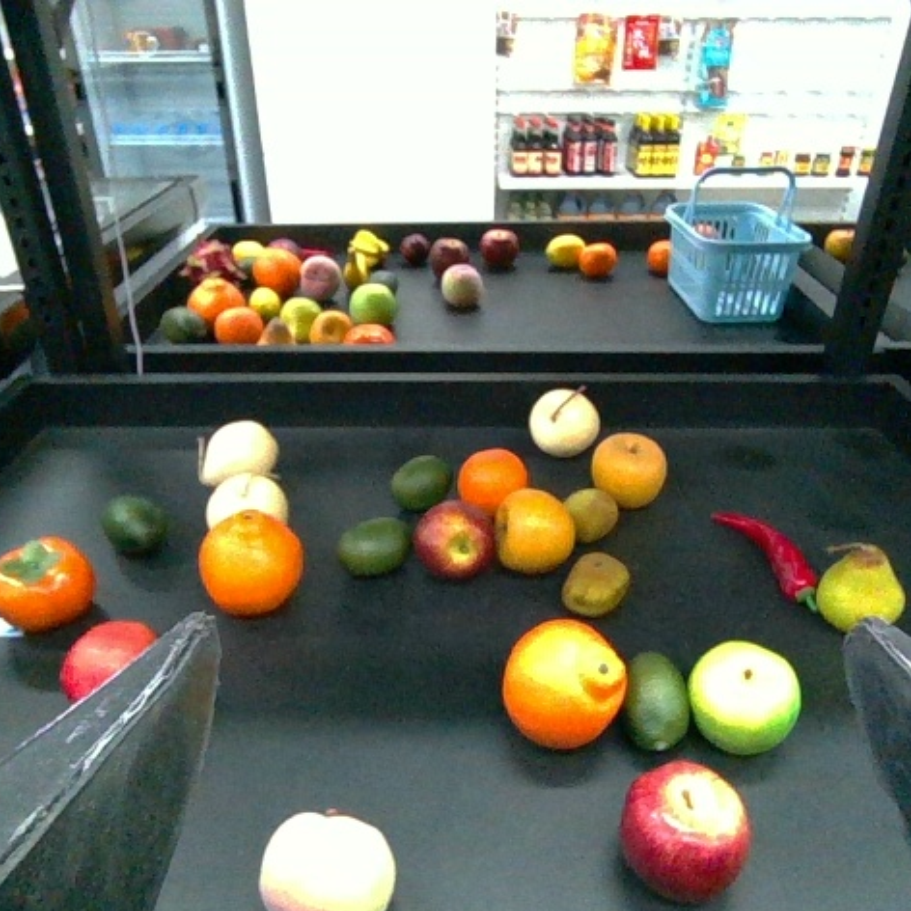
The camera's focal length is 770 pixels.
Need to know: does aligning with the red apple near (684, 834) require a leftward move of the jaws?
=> Nope
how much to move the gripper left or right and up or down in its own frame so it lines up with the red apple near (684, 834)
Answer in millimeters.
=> Move the gripper 126 mm to the right and 356 mm down.
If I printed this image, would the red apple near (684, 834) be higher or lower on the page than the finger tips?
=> The red apple near (684, 834) is lower in the image.
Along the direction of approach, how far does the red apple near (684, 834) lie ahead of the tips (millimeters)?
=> 218 mm or so.
